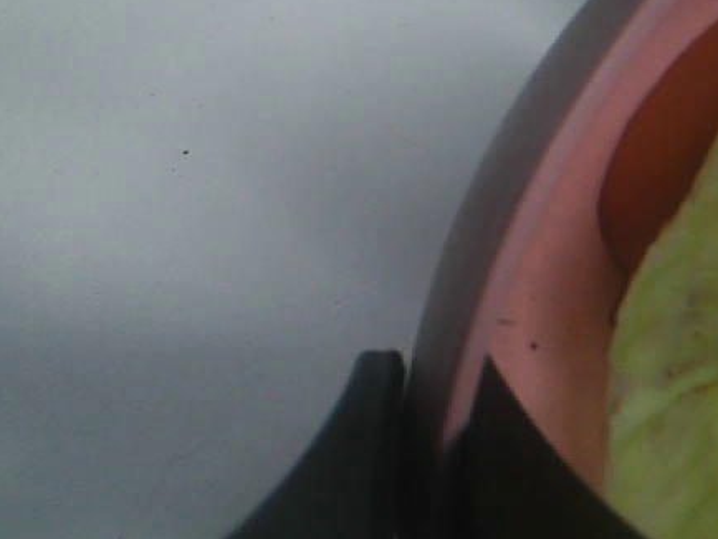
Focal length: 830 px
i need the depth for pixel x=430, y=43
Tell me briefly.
About 264mm.
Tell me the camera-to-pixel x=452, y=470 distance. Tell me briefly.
Estimated at 94mm.
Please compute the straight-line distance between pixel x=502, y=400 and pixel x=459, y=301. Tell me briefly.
Around 14mm.
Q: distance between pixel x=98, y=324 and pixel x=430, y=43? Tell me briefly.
It's about 134mm.
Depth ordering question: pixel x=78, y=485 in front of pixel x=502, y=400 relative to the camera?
no
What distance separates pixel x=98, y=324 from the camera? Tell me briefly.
I'd estimate 248mm.
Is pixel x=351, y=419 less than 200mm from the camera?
yes
